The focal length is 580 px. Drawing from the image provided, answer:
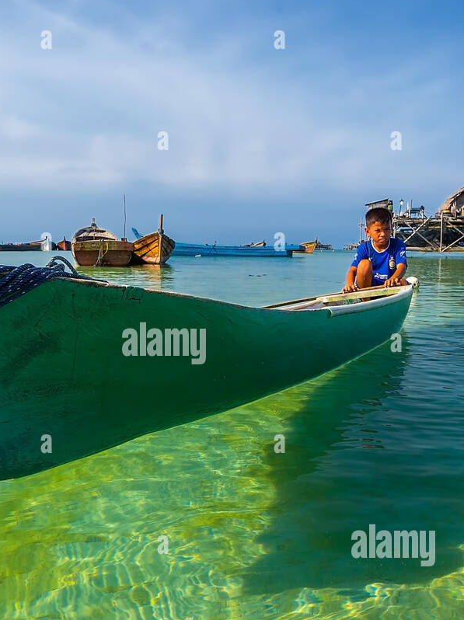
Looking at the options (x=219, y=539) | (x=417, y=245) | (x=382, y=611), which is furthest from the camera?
(x=417, y=245)

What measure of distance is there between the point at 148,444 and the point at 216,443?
694mm

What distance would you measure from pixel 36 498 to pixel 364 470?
2720 millimetres

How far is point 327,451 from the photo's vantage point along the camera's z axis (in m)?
5.47

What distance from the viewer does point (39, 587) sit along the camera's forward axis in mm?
3021

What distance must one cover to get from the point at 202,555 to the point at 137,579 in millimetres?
494

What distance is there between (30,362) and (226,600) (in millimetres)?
1762

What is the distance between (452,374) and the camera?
347 inches

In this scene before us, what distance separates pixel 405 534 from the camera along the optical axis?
3.83 meters

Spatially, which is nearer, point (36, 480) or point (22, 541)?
point (22, 541)

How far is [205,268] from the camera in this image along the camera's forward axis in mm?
47651

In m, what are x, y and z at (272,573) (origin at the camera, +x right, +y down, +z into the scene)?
(0.24, 1.55, 3.32)

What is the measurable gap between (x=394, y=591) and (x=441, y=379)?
18.6 ft

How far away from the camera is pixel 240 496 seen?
447cm

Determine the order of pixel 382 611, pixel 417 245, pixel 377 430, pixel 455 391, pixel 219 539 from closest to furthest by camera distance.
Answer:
pixel 382 611 < pixel 219 539 < pixel 377 430 < pixel 455 391 < pixel 417 245

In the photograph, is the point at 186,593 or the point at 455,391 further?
the point at 455,391

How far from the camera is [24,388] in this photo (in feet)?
11.1

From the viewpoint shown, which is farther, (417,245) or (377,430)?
(417,245)

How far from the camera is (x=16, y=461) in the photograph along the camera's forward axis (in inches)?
139

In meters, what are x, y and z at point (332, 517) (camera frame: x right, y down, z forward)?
(0.70, 1.46, 4.06)

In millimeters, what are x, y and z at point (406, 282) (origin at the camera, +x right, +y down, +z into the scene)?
(3052, -437, 10941)

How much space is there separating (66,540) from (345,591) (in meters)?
1.77

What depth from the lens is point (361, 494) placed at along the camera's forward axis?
446cm
